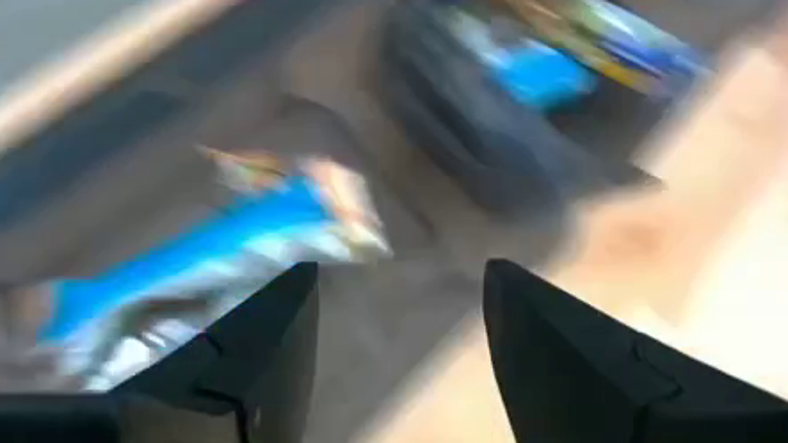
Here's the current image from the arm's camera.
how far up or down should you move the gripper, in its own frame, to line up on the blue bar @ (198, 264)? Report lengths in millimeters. Down: 37mm.
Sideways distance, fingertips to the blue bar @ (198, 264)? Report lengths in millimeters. Left: 64mm.
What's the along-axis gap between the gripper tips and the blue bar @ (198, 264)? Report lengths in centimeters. About 8cm.
